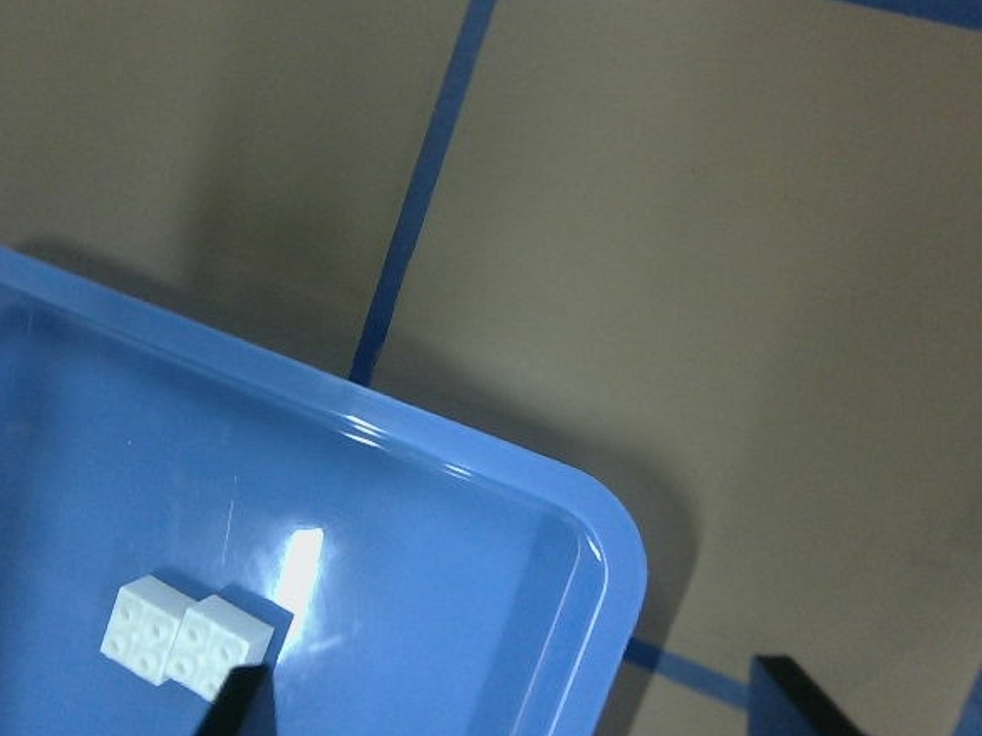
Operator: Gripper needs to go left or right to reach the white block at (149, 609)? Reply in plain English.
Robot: To bring the tool in line with the white block at (149, 609), nudge it left.
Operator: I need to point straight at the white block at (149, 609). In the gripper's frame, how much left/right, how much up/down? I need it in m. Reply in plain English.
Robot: The sideways and vertical offset from the gripper's axis to the white block at (149, 609) is 0.137 m left and 0.045 m down.
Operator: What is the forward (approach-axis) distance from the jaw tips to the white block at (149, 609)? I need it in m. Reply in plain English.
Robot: In the gripper's forward direction, the gap from the tips to the white block at (149, 609) measures 0.158 m.
